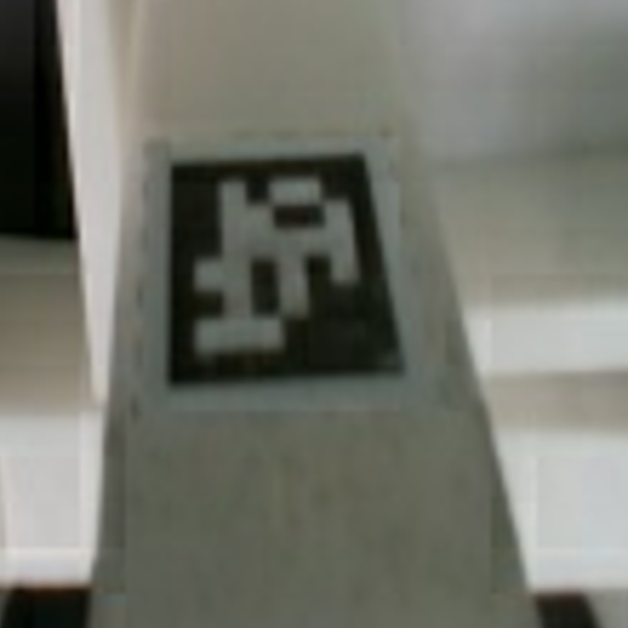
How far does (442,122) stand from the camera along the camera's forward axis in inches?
6.06

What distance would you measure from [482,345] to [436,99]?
0.088 feet

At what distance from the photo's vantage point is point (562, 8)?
0.15 metres

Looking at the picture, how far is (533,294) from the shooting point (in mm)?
141

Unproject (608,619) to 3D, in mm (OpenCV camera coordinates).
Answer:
(27, 16, 90)

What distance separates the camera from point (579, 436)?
14.3cm

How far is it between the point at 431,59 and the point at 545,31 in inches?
0.72

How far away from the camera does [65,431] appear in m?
0.14

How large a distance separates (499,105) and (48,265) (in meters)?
0.08

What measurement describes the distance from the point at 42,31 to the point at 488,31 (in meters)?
0.07

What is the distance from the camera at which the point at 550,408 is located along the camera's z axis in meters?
0.14

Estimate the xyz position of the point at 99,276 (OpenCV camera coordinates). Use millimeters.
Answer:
(-32, -3, 135)

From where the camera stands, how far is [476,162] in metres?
0.16

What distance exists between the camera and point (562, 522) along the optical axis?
147 mm

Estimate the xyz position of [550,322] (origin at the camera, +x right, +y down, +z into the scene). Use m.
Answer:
(0.035, 0.000, 0.139)

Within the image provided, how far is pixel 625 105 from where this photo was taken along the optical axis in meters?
0.15

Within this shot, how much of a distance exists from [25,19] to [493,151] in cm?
8.0
